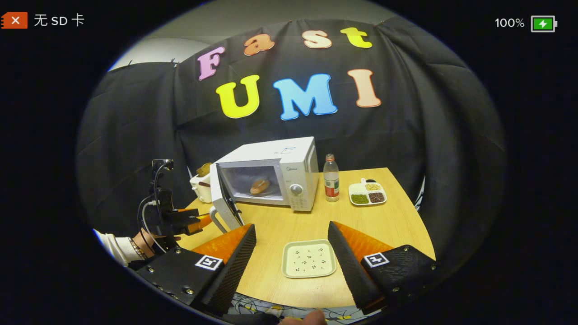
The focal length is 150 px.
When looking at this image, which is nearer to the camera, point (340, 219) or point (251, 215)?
point (340, 219)

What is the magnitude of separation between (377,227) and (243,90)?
999 millimetres

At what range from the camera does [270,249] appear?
0.38 metres

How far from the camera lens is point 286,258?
0.33 meters

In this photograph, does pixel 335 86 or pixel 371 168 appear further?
pixel 371 168

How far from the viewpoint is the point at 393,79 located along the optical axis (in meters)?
0.51

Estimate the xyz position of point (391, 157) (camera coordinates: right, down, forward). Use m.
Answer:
(0.581, -0.054, 0.675)

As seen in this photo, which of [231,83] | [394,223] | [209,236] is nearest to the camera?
[394,223]

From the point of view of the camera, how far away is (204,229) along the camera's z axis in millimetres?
487

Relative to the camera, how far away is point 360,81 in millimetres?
576

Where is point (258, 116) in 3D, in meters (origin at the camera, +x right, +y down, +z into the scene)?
(-0.183, -0.325, 0.777)

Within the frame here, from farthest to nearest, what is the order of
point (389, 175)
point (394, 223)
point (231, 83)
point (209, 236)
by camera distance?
1. point (231, 83)
2. point (389, 175)
3. point (209, 236)
4. point (394, 223)

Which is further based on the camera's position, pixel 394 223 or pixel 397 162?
pixel 397 162

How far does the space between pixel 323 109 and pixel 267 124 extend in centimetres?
32.5

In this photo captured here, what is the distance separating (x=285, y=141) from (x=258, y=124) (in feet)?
0.83

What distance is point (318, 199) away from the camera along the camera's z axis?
578 mm

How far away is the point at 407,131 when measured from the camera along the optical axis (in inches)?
23.27

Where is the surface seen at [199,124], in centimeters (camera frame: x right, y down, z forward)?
(-65.6, -33.9, 86.6)

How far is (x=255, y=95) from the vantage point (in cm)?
72.9

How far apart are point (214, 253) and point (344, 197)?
0.56 metres

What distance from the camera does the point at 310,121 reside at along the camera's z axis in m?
0.72

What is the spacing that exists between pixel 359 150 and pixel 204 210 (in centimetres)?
91.6

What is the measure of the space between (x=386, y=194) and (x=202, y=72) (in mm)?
1418
